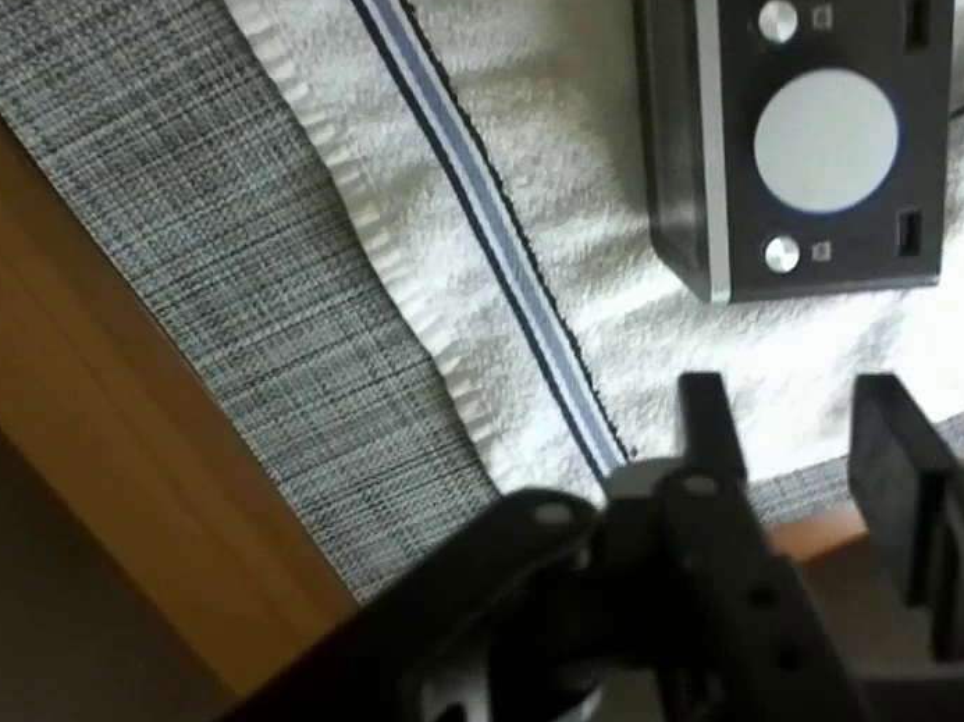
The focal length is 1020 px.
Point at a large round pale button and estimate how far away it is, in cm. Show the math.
Position in the image: (826, 142)
Endpoints: (767, 189), (883, 94)
Size in pixels = sqrt((883 - 767)^2 + (189 - 94)^2) = 150 px
Real size ≈ 4.0 cm
Distance = focal length * real size / size in pixels = 1020 * 4.0 / 150 = 27.2 cm
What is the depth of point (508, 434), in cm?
38.3
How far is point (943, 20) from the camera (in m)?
0.267
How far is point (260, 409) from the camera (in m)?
0.388
